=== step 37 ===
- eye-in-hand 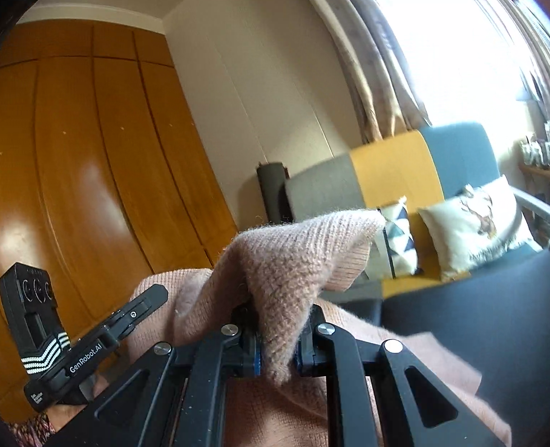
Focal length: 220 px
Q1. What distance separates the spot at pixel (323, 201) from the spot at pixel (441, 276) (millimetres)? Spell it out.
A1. six hundred thirty-nine millimetres

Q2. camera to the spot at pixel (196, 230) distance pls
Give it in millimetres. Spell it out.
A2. one thousand two hundred seventy-seven millimetres

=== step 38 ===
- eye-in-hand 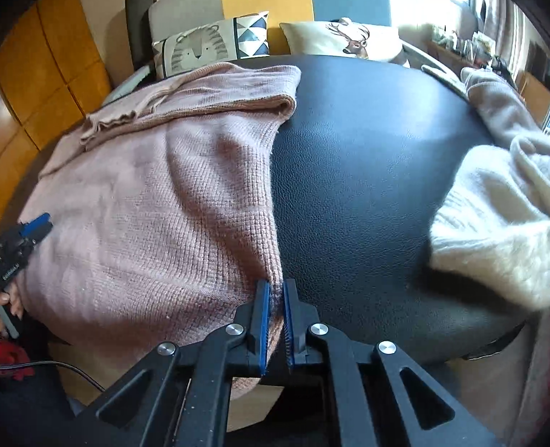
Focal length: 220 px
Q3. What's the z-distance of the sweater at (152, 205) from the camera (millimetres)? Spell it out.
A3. one hundred fifty-eight millimetres

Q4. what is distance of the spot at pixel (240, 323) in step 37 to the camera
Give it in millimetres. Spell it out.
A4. eighty-five millimetres

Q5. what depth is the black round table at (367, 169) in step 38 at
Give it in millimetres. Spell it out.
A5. one hundred eighty-two millimetres

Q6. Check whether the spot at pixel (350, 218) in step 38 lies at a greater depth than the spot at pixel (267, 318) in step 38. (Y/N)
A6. Y

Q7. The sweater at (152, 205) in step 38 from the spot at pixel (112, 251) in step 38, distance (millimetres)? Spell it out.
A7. fifty-one millimetres

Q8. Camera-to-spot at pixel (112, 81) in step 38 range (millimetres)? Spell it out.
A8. nine hundred fifty-two millimetres

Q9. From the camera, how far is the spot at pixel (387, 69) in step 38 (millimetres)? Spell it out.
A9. three hundred thirty-three millimetres

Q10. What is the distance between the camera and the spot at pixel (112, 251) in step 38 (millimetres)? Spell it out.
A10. one hundred thirty-nine millimetres

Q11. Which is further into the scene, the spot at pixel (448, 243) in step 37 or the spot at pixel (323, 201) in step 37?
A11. the spot at pixel (323, 201) in step 37

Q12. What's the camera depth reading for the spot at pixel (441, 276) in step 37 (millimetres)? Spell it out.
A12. six hundred fifty-seven millimetres

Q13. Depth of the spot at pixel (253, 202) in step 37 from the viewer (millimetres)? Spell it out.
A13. one thousand five hundred three millimetres

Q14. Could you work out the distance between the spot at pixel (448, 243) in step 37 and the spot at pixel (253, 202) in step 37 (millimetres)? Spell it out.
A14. one thousand one hundred ninety-four millimetres

